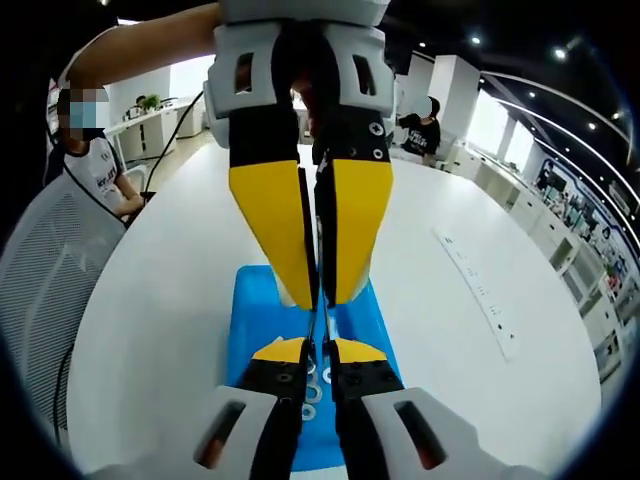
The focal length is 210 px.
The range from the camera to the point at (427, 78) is 107.7 in.
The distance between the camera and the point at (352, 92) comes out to 2.6 in.
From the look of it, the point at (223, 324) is 7.4 in from the camera.
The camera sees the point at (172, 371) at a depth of 5.3 in.
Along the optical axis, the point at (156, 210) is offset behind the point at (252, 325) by 4.4 in.
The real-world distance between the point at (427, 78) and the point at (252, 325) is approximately 183.4 in.
